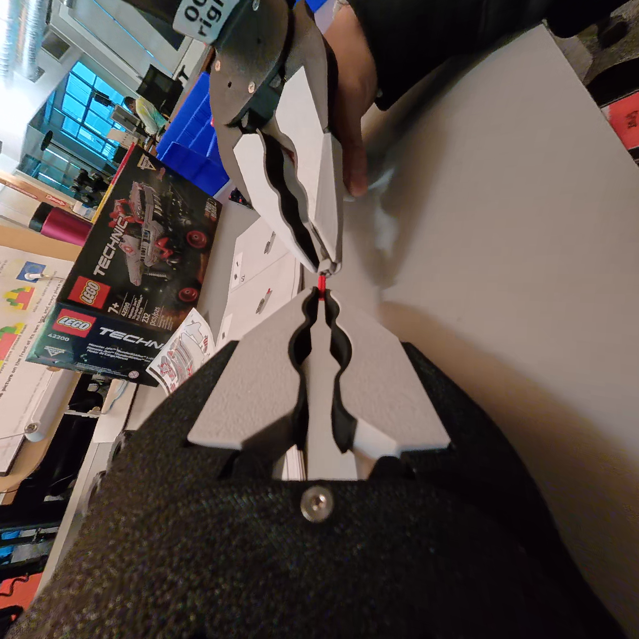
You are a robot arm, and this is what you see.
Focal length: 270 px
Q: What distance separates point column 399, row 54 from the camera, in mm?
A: Around 184 millimetres
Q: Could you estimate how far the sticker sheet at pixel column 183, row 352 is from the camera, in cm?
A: Around 35.2 centimetres
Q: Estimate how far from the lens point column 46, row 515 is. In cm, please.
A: Around 60.0 centimetres
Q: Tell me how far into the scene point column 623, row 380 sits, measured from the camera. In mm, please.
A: Around 95 millimetres
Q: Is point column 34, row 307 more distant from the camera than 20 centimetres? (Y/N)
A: Y
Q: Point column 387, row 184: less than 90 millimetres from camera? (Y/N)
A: N
